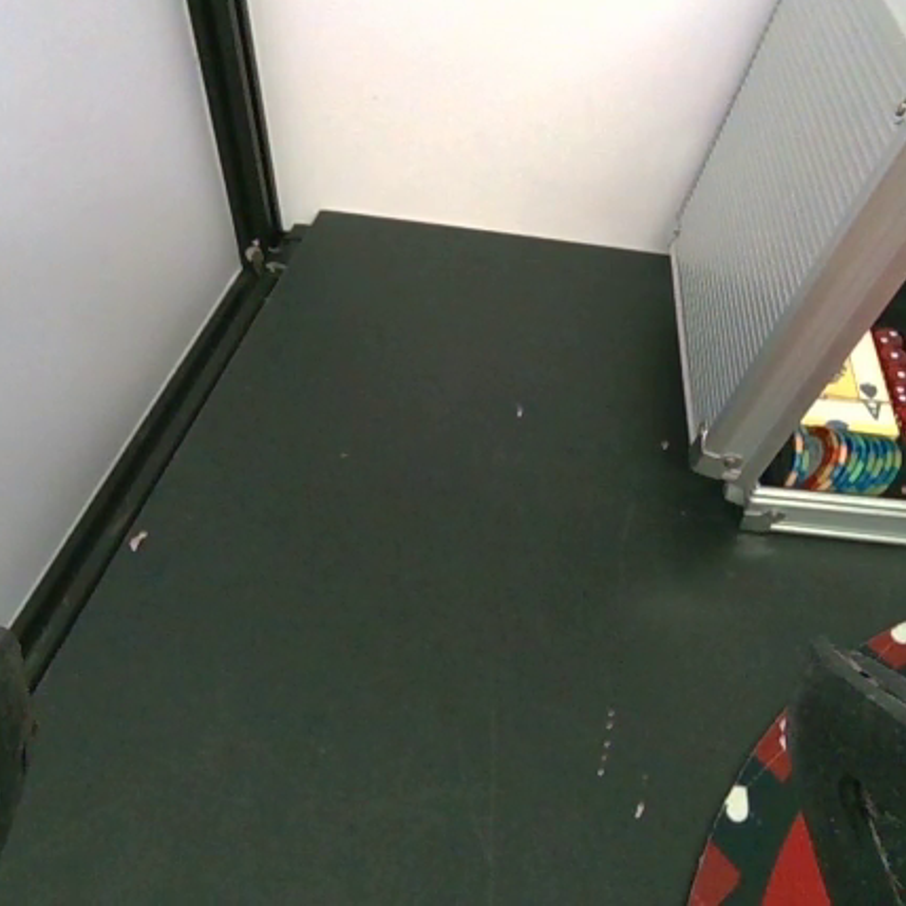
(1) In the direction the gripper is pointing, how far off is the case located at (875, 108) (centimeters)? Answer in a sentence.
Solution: In the gripper's forward direction, the gap from the tips to the case located at (875, 108) measures 24.9 cm.
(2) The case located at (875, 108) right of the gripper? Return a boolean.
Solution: true
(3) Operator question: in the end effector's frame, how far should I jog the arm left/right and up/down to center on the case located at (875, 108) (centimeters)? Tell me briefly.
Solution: You'd move 16.8 cm right and 3.9 cm up.
